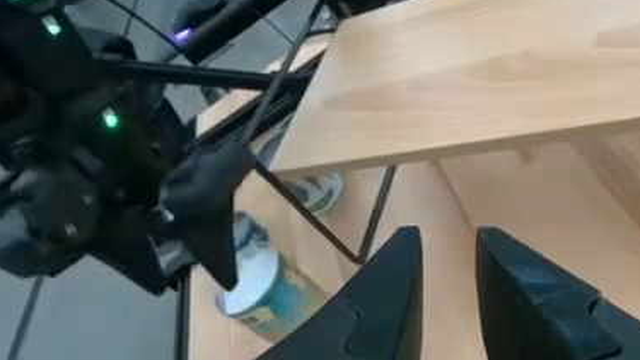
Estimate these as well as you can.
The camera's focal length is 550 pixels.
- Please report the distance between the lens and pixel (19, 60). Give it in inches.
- Depth: 12.5 in.
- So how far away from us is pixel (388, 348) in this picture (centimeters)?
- It's about 6.1 cm away.
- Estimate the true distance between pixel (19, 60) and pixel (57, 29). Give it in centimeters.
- roughly 2.6 cm
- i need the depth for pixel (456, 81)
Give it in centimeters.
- That's 39.2 cm.
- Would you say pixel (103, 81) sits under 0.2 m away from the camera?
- No
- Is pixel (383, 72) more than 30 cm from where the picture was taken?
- Yes
